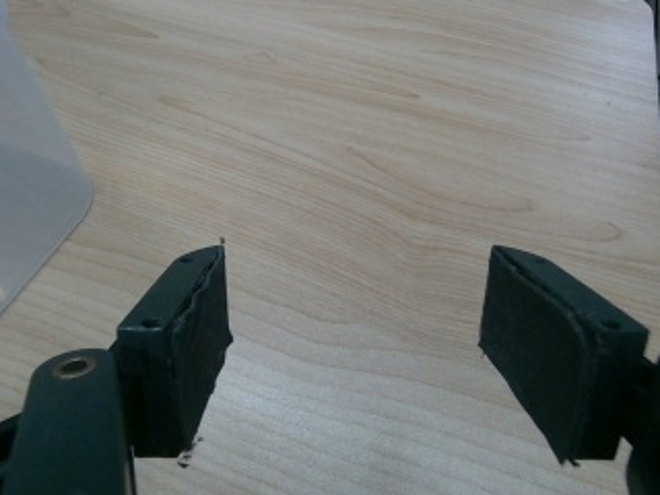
- depth offset pixel (223, 77) relative to pixel (219, 399): 10.6 centimeters
- depth offset pixel (229, 106) relative to pixel (71, 166): 6.2 centimeters
- depth offset pixel (112, 108) relative to pixel (291, 341): 7.4 centimeters
